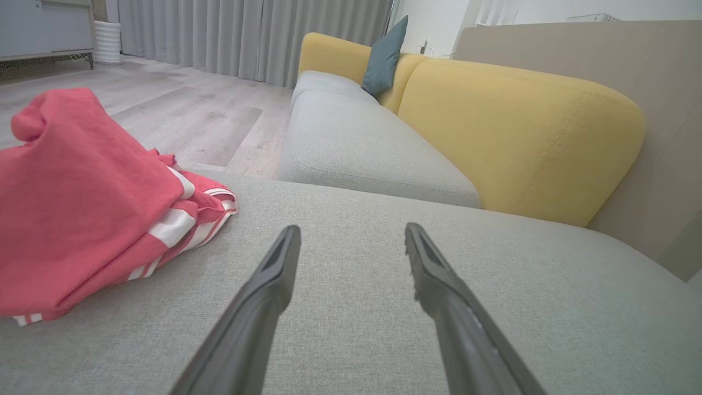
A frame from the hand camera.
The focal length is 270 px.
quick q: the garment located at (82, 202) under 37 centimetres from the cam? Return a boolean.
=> True
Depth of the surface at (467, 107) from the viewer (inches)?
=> Approx. 38.0 inches
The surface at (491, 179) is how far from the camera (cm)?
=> Approx. 79.1 centimetres
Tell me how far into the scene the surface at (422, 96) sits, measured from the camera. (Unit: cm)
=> Approx. 134.4 centimetres
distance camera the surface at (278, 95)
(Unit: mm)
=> Approx. 2950 millimetres
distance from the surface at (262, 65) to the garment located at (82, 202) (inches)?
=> Approx. 148.7 inches
